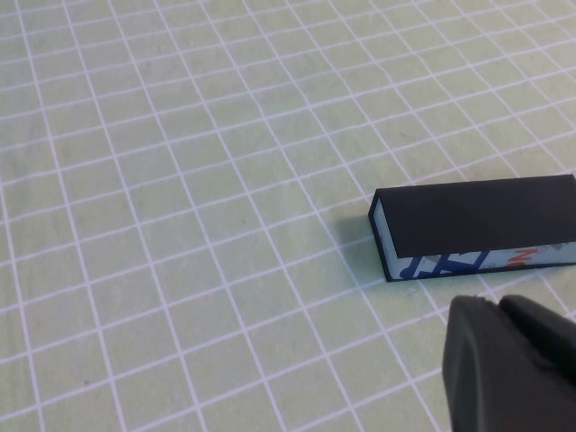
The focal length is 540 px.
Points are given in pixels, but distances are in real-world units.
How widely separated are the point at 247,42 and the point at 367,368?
370 millimetres

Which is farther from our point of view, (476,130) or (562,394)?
(476,130)

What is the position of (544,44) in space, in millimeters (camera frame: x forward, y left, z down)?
(611, -290, -200)

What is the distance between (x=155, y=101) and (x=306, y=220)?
0.645 ft

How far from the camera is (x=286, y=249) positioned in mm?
440

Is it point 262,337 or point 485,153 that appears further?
point 485,153

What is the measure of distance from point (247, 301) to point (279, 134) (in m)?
0.18

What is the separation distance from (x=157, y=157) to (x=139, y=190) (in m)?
0.04

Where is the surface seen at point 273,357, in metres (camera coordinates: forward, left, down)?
(0.389, 0.008, 0.096)

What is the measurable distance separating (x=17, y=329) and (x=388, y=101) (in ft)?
1.27

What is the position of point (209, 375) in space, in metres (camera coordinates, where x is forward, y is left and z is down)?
(0.379, 0.053, 0.106)

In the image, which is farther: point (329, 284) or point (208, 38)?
point (208, 38)

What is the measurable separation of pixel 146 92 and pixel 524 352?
501 millimetres

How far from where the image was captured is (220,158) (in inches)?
19.34

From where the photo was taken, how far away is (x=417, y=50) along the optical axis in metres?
0.59

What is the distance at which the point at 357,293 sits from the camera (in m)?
0.42

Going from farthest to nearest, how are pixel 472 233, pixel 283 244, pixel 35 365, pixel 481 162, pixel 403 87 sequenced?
pixel 403 87 > pixel 481 162 > pixel 283 244 > pixel 472 233 > pixel 35 365

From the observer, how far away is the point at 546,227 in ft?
1.38

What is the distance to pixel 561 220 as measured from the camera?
1.394ft

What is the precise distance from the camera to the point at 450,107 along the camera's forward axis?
1.790ft

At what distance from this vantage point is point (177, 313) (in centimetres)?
40.4

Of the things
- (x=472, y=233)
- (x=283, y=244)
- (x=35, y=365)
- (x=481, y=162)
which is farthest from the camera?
(x=481, y=162)

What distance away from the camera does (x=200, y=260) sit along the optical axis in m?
0.43
